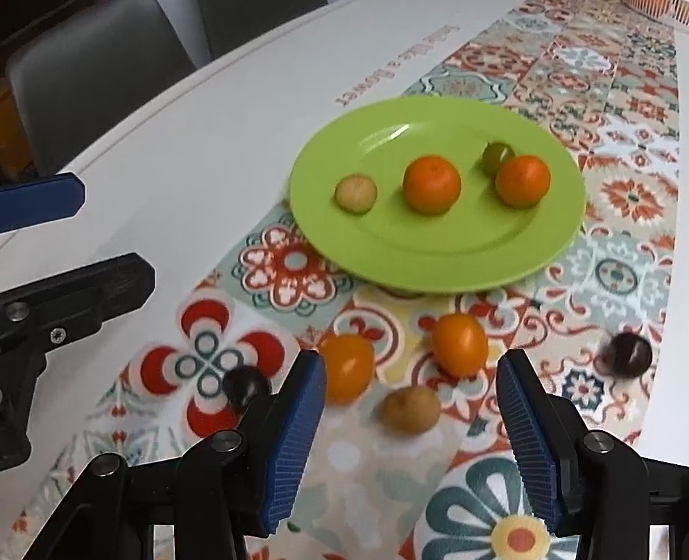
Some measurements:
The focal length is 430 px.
**Question:** Along the viewing direction, how far away is the brown fruit near (411, 410)?
**Answer:** Approx. 19.6 cm

**Question:** i need the depth for the patterned runner near (496, 530)
**Answer:** Approx. 17.3 cm

**Question:** Estimate how far from the lens the spot at pixel (379, 520) is.
**Answer:** Approx. 18.6 cm

